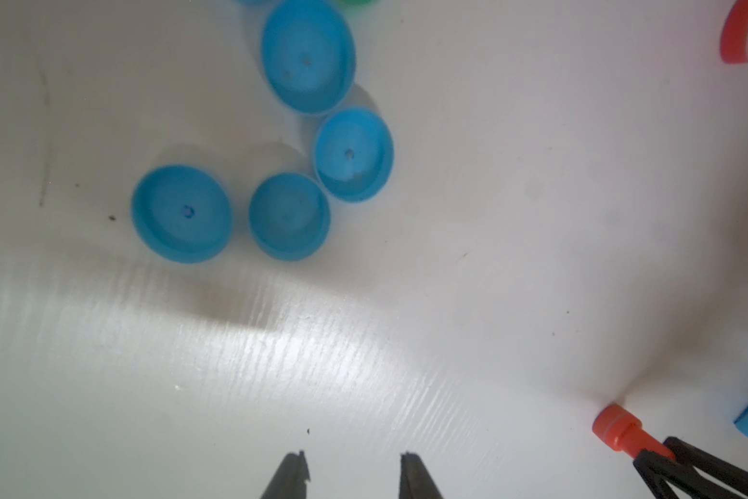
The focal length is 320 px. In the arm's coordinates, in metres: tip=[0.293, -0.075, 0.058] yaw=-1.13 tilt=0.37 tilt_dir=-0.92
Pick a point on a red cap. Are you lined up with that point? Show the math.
Red cap: pixel (619, 428)
Going straight down, the gripper lands at: (314, 373)
Gap right in the picture ≈ 0.205 m
Gap up in the picture ≈ -0.084 m
Picture right, in the arm's axes = (cos(yaw), sin(yaw)) = (cos(-1.13), sin(-1.13)) = (0.427, -0.904)
Picture up, in the arm's axes = (-sin(yaw), cos(yaw)) = (0.904, 0.427)
Move = gap right * picture right + gap up * picture up = 0.205 * (0.427, -0.904) + (-0.084) * (0.904, 0.427) = (0.012, -0.221) m
Target = tip + move = (0.293, -0.075) + (0.012, -0.221) = (0.305, -0.296) m
Distance to move = sqrt(0.012^2 + (-0.221)^2) = 0.221 m
Lined up (within 0.02 m)? 0.221 >= 0.02, so no
